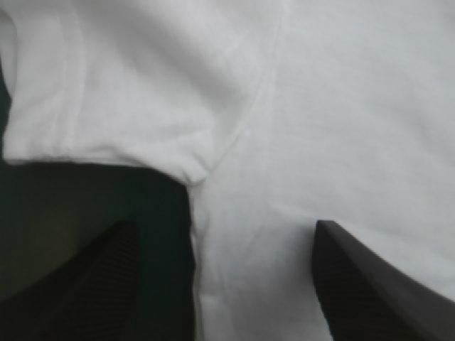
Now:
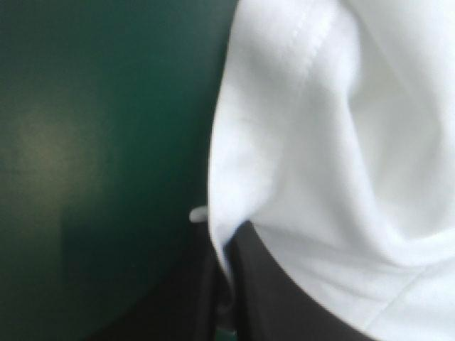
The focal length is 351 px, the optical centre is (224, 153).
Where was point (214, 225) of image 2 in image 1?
moved
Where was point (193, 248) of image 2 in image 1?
on the gripper
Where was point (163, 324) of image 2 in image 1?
on the gripper
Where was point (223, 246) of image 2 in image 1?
moved
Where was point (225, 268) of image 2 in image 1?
moved
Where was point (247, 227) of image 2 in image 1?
on the gripper
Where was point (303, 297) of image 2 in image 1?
on the gripper
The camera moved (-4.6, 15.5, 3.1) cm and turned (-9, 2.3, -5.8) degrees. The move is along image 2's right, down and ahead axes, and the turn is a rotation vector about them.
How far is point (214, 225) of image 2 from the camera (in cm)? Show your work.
Same point in image 1: it moved, so can't triangulate
Estimated depth ~ 10.9 cm
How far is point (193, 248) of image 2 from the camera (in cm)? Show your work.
Same point in image 1: it moves with the camera, so can't triangulate
Estimated depth ~ 9.5 cm
